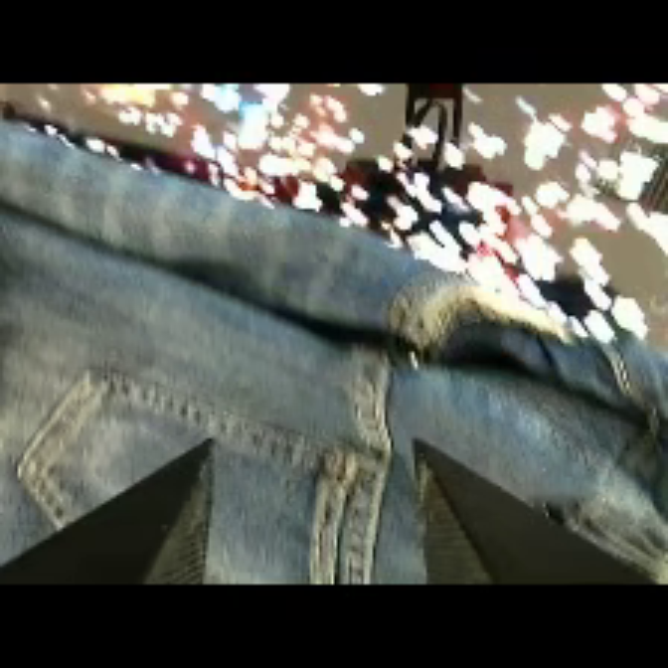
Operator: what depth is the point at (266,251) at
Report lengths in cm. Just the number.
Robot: 29
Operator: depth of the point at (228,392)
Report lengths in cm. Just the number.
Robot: 31
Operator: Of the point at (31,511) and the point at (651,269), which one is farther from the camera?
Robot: point at (31,511)
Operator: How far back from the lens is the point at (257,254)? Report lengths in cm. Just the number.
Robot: 29
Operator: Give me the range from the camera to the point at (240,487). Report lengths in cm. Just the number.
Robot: 32
